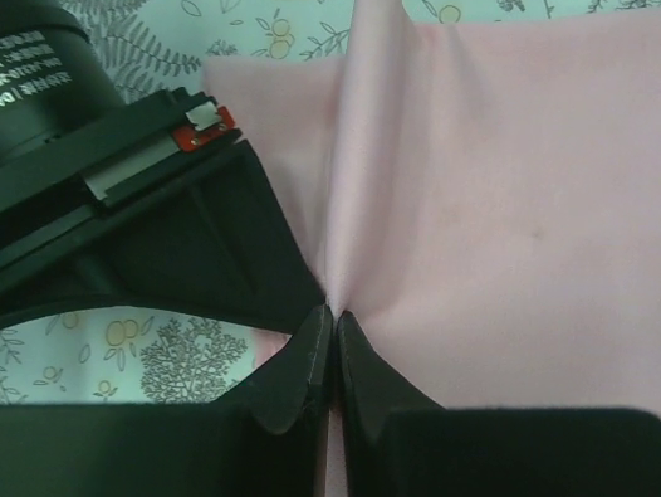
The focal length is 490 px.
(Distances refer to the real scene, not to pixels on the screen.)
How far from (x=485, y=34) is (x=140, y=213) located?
158mm

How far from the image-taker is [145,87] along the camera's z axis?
0.235 meters

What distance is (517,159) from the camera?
20.5 cm

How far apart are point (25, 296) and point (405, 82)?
6.14 inches

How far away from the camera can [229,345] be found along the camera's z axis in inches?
8.49

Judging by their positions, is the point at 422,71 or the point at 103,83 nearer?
the point at 103,83

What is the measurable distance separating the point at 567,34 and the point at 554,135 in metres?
0.043

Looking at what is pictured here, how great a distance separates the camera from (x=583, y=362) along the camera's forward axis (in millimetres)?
193

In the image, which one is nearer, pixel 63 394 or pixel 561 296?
pixel 561 296

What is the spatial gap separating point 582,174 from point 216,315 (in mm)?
155

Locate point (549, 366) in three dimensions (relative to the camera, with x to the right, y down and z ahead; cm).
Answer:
(8.8, 4.7, 19.5)

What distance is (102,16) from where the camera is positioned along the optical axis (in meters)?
0.243

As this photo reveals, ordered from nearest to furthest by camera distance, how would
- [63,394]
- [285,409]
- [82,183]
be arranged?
[285,409] < [82,183] < [63,394]

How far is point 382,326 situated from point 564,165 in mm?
100

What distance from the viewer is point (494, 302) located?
198 millimetres

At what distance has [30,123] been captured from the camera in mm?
138

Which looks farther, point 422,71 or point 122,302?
point 422,71

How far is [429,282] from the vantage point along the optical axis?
20.0cm

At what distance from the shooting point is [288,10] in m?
0.229

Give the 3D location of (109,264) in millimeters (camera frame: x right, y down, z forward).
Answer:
(-66, 5, 147)

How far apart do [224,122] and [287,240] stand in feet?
0.153

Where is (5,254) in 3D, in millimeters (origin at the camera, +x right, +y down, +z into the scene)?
(-86, 2, 131)

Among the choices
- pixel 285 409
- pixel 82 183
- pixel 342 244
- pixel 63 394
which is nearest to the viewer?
pixel 285 409
